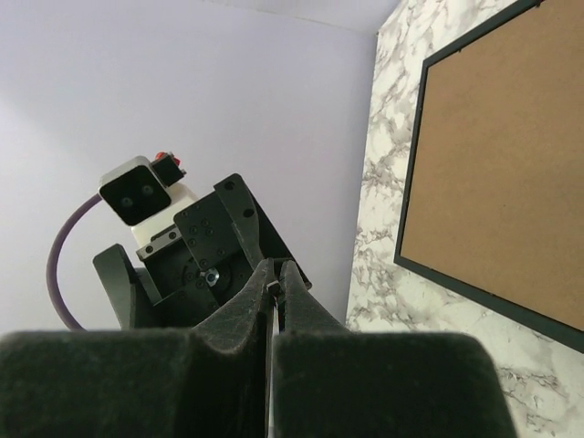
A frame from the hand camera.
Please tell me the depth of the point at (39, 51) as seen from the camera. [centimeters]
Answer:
75.9 centimeters
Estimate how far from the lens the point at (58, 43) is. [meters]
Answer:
0.765 meters
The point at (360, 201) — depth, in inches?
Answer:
32.8 inches
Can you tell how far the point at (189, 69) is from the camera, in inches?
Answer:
32.1 inches
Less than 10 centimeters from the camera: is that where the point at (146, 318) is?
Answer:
No
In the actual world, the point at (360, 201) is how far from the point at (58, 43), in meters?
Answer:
0.749 meters
